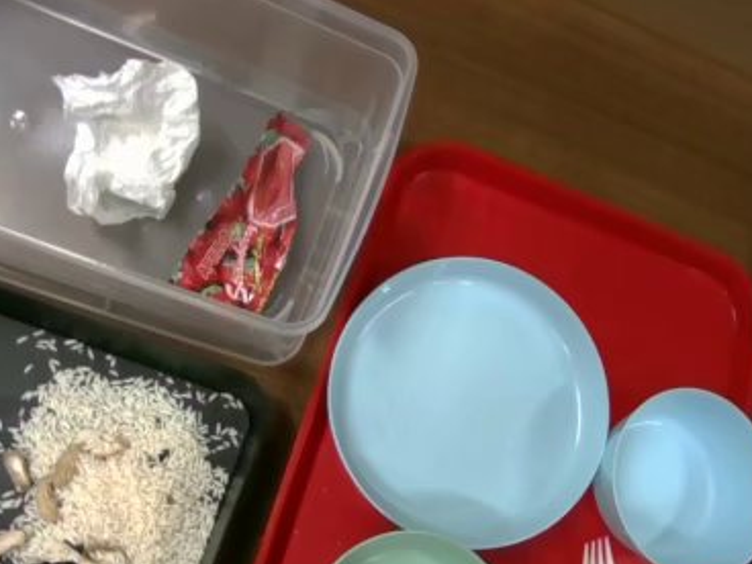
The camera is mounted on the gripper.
If this photo were flipped upside down, would the tissue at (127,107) appear above the red wrapper? Return JSON. Answer: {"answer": "no"}
Starting from the middle of the photo, should the arm slide left or right to touch the tissue? Return JSON. Answer: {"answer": "left"}
In top-left-origin pixel coordinates, would checking whether the y of the tissue is below the y of the red wrapper numerically return true? Return JSON. Answer: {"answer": "yes"}
